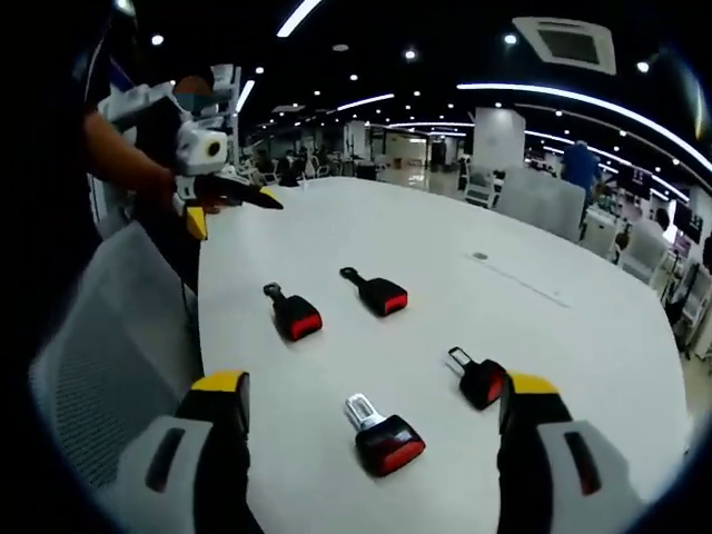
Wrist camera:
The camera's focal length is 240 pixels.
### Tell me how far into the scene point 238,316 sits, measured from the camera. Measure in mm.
Around 329 millimeters.

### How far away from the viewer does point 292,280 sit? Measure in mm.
I'd say 426 millimeters.

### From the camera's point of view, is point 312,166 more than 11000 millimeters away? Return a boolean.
False

